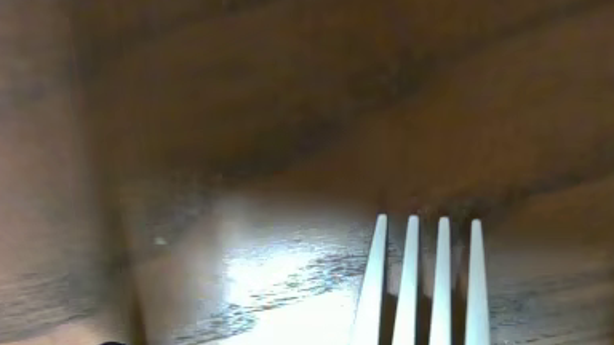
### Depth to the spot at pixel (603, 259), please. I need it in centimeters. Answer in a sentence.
It's roughly 7.9 cm from the lens.

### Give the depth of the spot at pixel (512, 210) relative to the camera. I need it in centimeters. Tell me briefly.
About 7.9 cm.

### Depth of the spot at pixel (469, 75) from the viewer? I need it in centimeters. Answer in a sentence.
I'd estimate 7.4 cm.

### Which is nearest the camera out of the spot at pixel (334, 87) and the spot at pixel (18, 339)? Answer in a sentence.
The nearer one is the spot at pixel (334, 87).

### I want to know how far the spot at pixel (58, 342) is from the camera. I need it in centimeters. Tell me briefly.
Around 10.1 cm.

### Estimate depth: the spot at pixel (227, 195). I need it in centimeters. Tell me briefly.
Roughly 8.6 cm.

